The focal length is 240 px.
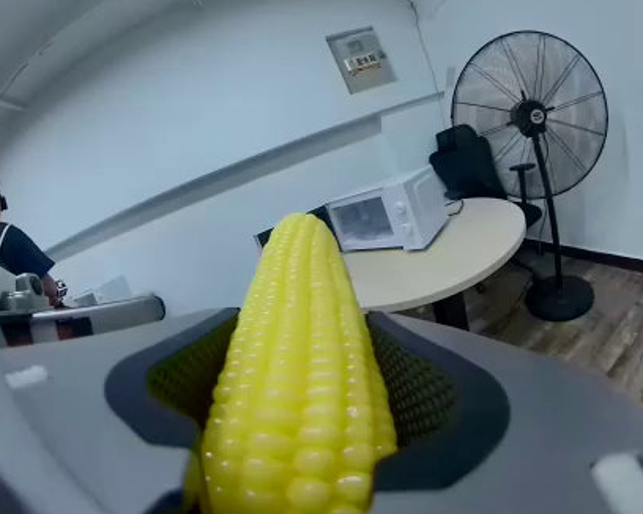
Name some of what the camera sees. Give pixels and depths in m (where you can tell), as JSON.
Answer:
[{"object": "white microwave", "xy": [385, 216]}, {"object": "corn", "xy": [293, 387], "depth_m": 0.069}]

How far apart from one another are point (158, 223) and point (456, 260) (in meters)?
2.069

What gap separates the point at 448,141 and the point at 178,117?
85.95 inches

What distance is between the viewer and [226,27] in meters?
1.281

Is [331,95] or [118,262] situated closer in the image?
[331,95]

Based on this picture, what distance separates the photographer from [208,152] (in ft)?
5.102

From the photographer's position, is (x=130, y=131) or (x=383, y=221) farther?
(x=130, y=131)

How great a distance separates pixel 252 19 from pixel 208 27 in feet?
1.272

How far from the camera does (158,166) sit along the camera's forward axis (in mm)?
1526

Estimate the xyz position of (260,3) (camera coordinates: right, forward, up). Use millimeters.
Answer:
(-495, 1253, 2085)

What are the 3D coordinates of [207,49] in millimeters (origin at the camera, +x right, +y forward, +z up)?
(-922, 1319, 1619)

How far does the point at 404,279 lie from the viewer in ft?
2.301

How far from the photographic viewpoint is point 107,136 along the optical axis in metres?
1.388

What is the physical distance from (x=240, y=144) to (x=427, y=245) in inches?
57.55

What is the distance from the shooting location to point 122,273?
1.777 m

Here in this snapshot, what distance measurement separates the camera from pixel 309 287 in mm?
97

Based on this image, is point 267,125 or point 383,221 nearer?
point 383,221

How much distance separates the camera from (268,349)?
0.077m
